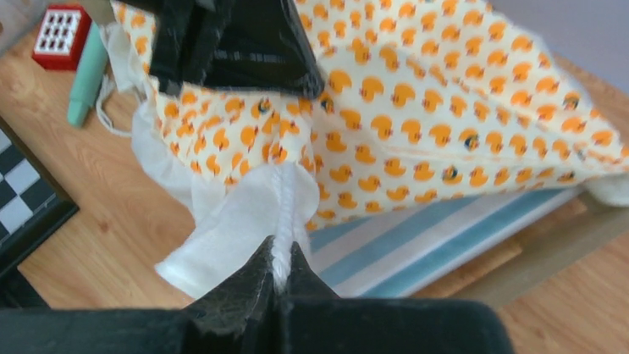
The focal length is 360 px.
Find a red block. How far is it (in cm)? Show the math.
Position in the image: (61, 38)
Edges: (40, 30), (83, 44)
Apparent size = sqrt((83 - 40)**2 + (44 - 30)**2) = 45 px
Real size ~ 7.0 cm
Depth = focal length * real size / apparent size = 360 * 7.0 / 45 = 56.0 cm
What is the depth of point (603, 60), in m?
0.474
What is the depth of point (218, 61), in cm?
18.7
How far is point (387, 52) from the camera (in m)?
0.225
